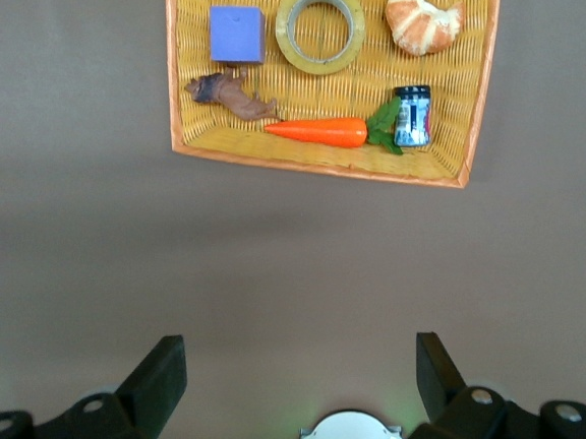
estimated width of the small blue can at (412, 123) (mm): 40
